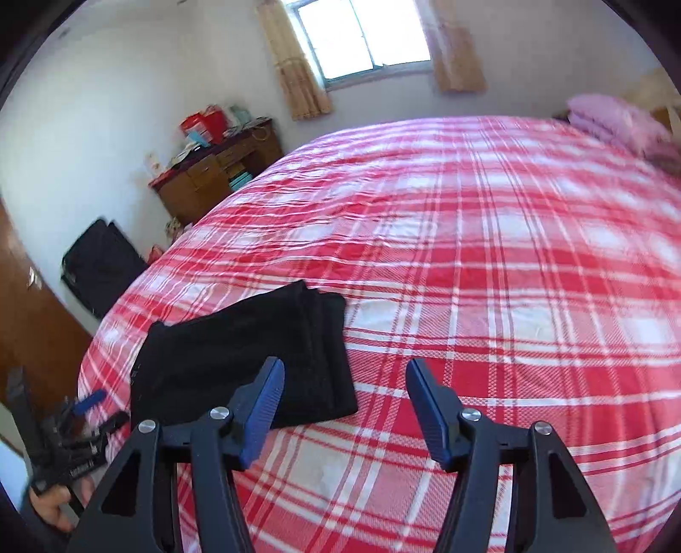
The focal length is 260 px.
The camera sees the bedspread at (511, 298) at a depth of 0.224 m.
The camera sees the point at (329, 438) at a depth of 0.188 m.
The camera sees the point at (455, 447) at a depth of 0.062 m.
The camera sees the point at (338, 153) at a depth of 0.807 m.
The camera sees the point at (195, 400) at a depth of 0.226 m.
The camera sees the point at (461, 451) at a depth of 0.061 m.
